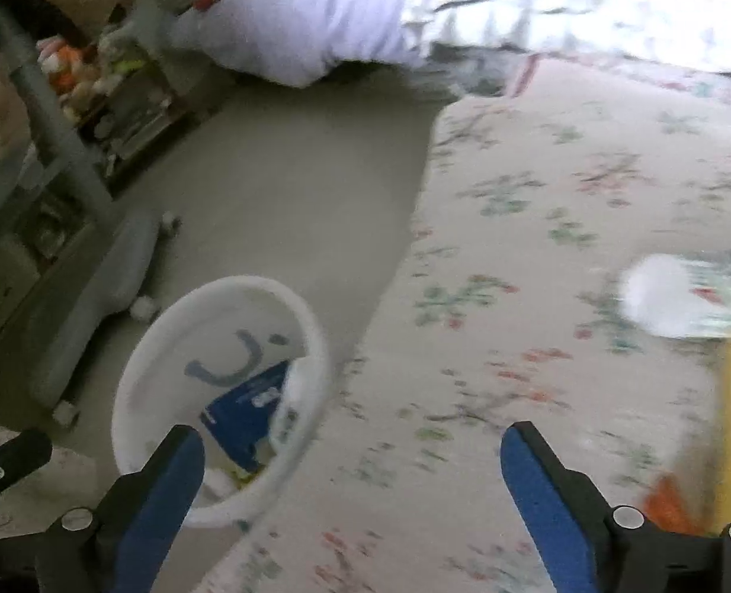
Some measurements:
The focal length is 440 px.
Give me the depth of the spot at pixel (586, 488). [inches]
The depth is 2.6 inches.
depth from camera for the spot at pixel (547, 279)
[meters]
Around 0.223 meters.
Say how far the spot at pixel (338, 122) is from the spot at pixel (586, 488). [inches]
Best guess: 42.5 inches.
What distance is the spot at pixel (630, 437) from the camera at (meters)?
I'd say 0.161 meters.
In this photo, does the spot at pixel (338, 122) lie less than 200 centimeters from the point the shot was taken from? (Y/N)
Y.
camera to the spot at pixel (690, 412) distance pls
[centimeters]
Depth: 15.4 centimeters.
